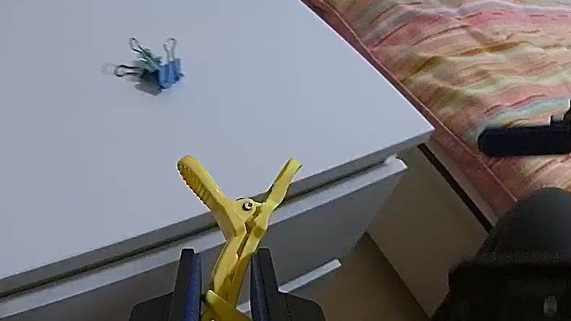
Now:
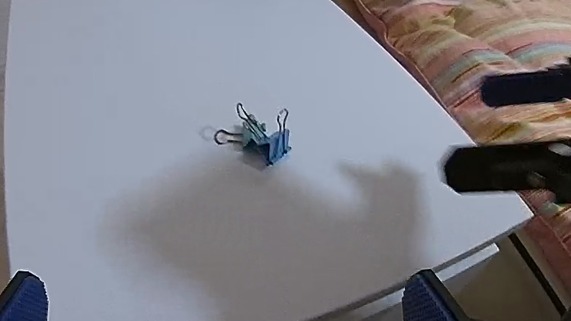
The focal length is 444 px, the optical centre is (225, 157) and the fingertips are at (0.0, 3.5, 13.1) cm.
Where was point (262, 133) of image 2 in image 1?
[156, 64]
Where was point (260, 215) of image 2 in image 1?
[152, 132]
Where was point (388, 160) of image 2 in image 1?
[286, 83]
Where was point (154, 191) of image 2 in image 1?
[60, 119]
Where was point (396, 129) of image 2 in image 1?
[292, 56]
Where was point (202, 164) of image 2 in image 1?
[104, 95]
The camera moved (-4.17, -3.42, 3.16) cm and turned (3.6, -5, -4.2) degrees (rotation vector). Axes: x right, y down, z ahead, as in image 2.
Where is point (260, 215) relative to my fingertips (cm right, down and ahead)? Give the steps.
In image 1: (152, 132)
Lens distortion: small
With the camera's turn undone = (152, 132) rotated by (-3.6, 5, 4.2) degrees = (192, 156)
Shift in x = 192 − 260 = -68 px
Pixels from centre = 192 − 225 = -33 px
Depth = (focal length × move right − pixels from centre × move ahead) / shift = (444 × (-4.17) − (-33) × 3.16) / (-68) = (-1851.48 − (-104.28)) / (-68) = -1747.2 / (-68) = 25.7 cm
Right of the camera = (x − centre x) × depth / focal length = (260 − 225) × 25.7 / 444 = 2.0 cm
Down from the camera = (y − centre y) × depth / focal length = (215 − 157) × 25.7 / 444 = 3.4 cm
From the fingertips = (right, down, depth) − fingertips = (2.0, 3.4, 25.7) − (0.0, 3.5, 13.1) = (2.0, -0.1, 12.6) cm
Between the fingers? no
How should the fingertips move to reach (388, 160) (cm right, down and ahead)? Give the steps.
In image 1: (286, 83)
Lens distortion: too large to triangulate
Estimated depth ≈ 29.8 cm
Right of the camera ≈ 11.5 cm
Down from the camera ≈ 0.2 cm
From the fingertips = (right, down, depth) − fingertips = (11.5, 0.2, 29.8) − (0.0, 3.5, 13.1) = (11.5, -3.3, 16.7) cm
Between the fingers? no
